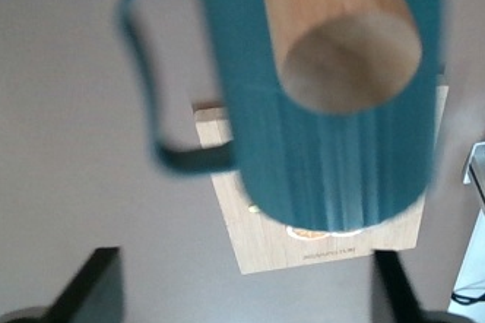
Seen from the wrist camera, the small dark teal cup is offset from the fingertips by 2.0cm right.
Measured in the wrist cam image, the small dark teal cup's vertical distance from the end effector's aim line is 4.3cm up.
